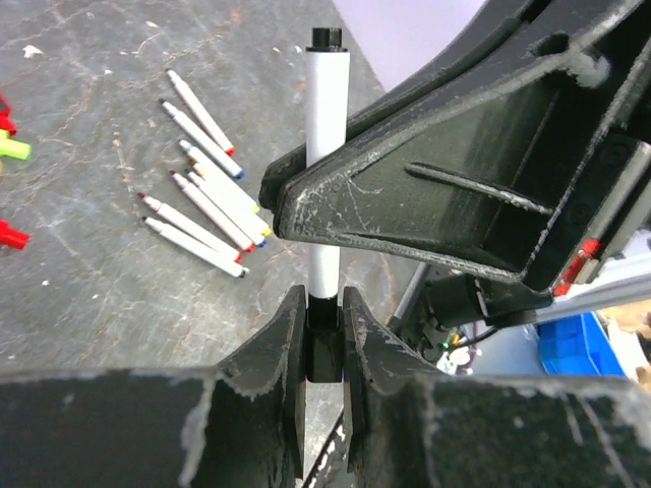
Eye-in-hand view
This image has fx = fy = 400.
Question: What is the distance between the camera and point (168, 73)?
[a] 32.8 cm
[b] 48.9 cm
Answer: a

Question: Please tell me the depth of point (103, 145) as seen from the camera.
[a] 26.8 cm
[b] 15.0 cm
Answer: a

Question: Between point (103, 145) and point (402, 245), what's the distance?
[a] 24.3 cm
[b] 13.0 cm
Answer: a

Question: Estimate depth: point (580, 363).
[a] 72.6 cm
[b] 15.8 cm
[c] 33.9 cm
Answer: a

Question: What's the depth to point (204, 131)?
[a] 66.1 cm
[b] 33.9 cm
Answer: b

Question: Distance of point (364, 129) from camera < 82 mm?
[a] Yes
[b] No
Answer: b

